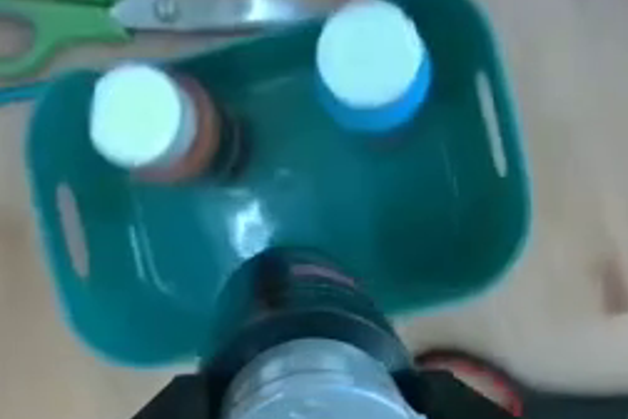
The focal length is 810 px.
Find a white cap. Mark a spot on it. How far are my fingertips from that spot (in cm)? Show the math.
Where the fingertips would meet: at (328, 415), depth ≈ 10.9 cm
White cap: at (372, 48), depth ≈ 20.7 cm
Ahead = object depth − fingertip depth = 20.7 − 10.9 = 9.8 cm
Right of the fingertips ≈ 2.1 cm
Down from the fingertips ≈ -7.7 cm
Total distance = √(ahead² + right² + down²) = √(9.8² + 2.1² + (-7.7)²) = 12.6 cm
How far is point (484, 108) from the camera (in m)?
0.263
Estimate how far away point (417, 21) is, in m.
0.259
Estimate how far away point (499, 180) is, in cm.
26.6
